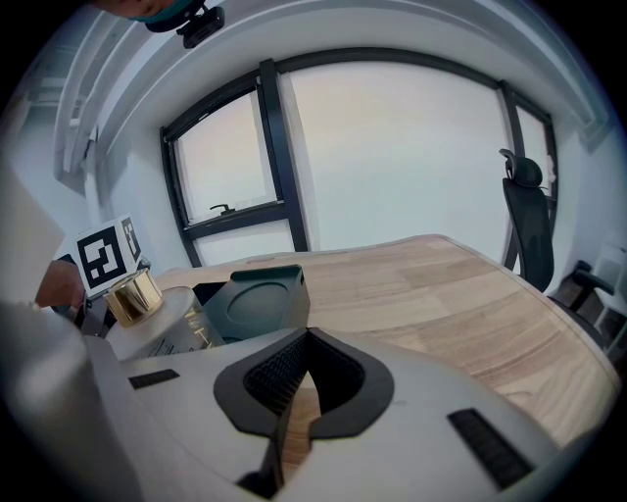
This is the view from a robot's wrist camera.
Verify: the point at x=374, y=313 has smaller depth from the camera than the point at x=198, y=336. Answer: no
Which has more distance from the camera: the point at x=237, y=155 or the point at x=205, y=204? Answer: the point at x=205, y=204
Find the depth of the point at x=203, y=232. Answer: 87.9 cm
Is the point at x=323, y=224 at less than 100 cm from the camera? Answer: yes
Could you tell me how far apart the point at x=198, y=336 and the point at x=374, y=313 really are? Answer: 21.8 cm
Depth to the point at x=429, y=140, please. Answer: 56.0 cm
